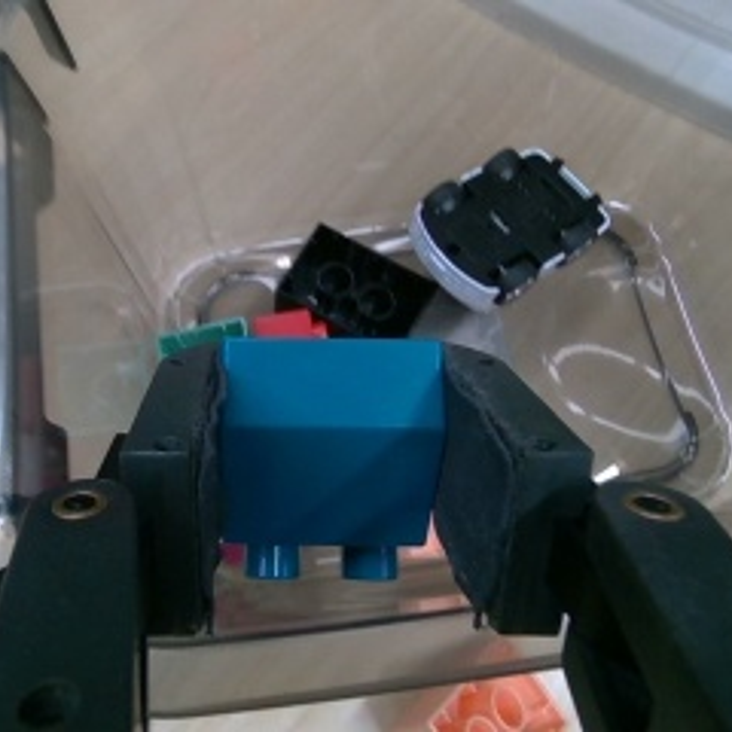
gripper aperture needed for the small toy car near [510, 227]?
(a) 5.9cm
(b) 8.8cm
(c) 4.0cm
c
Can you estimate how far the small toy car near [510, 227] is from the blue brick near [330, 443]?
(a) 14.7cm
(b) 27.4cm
a
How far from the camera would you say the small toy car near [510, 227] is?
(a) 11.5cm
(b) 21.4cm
b
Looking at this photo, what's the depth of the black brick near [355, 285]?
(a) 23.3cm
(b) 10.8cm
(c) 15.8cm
a
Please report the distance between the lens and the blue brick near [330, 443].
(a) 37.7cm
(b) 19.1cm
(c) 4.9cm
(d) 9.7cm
d
